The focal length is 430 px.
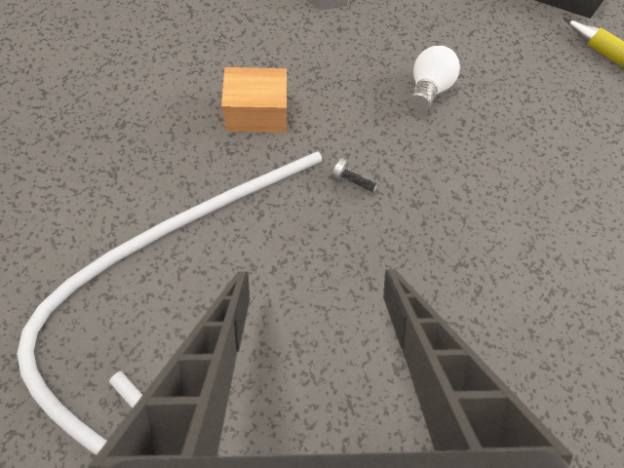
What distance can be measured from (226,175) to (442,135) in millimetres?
118

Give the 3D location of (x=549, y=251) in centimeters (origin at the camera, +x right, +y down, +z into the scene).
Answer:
(11.6, 0.8, 21.2)

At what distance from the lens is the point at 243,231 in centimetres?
20.7

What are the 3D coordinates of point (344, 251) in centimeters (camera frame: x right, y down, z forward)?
(1.5, 0.8, 20.6)

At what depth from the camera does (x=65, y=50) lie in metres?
0.25

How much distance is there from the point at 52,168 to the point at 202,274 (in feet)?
0.32

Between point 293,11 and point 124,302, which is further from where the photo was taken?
point 293,11

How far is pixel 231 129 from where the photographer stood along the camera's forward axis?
229 millimetres

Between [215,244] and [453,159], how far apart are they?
0.13 m

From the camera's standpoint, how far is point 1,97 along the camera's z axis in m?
0.23

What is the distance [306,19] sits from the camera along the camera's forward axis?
268 mm

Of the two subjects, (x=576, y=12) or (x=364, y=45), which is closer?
(x=364, y=45)

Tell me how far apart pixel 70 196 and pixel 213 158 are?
7.0cm

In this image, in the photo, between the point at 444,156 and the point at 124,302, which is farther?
the point at 444,156

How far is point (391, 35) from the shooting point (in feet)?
0.87

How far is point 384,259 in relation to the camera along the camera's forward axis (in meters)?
0.20

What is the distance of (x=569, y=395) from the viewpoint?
0.18 m
